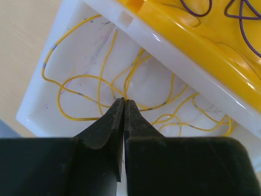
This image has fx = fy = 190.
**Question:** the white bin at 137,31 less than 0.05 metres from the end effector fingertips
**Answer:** no

